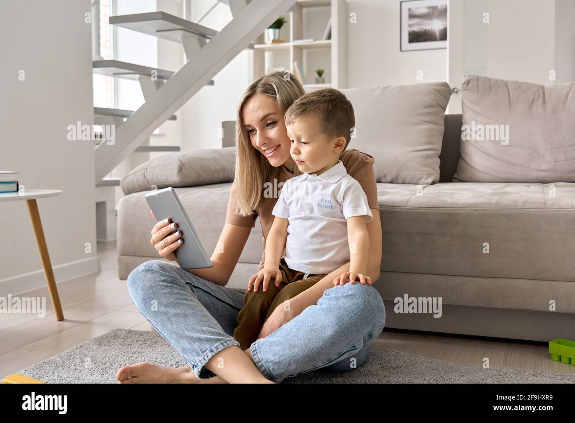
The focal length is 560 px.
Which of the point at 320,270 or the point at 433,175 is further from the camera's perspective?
the point at 433,175

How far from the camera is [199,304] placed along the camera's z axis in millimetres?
1316

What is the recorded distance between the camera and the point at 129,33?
4.70 m

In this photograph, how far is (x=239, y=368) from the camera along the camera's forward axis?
116cm

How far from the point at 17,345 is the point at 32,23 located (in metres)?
1.50

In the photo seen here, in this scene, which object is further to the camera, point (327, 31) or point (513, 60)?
point (327, 31)

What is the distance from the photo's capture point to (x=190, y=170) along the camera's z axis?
2.19 m

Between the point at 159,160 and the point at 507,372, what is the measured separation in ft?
4.79

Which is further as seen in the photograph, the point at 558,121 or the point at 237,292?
the point at 558,121

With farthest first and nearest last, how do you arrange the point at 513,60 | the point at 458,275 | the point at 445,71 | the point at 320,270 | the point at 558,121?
the point at 445,71 → the point at 513,60 → the point at 558,121 → the point at 458,275 → the point at 320,270

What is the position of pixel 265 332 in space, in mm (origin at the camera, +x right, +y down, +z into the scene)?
(-52, 283, 1314)

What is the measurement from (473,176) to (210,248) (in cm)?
111

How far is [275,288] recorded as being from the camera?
4.61 feet

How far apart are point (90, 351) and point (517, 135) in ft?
5.76

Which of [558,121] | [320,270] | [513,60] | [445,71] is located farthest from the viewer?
[445,71]

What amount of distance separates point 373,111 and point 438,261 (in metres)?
0.90

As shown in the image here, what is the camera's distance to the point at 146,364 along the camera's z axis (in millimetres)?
1256

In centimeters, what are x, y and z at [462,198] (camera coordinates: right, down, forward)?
(55, -4, 174)

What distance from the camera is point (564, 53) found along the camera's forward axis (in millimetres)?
3789

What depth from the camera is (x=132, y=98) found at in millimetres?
4637

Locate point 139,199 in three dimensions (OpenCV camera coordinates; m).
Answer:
(-0.55, -0.04, 2.10)

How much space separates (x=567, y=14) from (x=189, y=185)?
9.94 ft

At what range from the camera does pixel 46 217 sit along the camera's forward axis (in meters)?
2.64
